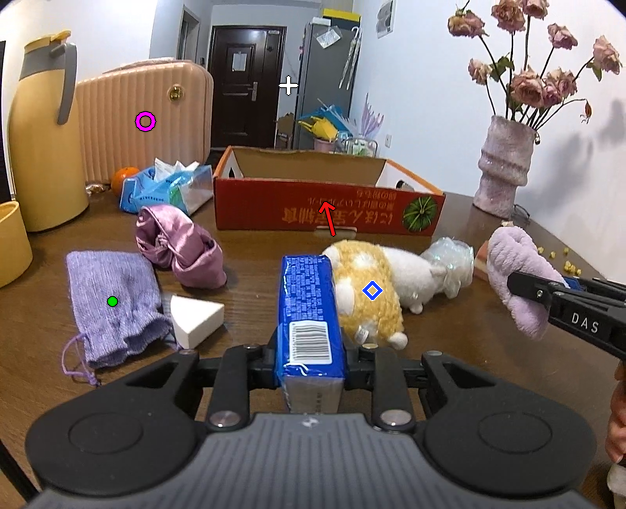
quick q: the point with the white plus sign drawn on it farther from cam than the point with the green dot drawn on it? yes
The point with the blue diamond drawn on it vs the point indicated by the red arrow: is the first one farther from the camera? no
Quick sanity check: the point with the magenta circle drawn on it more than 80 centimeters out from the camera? no
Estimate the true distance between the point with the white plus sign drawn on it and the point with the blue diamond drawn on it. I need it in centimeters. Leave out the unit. 479.3
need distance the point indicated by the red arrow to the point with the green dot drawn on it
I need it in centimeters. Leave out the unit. 27.5
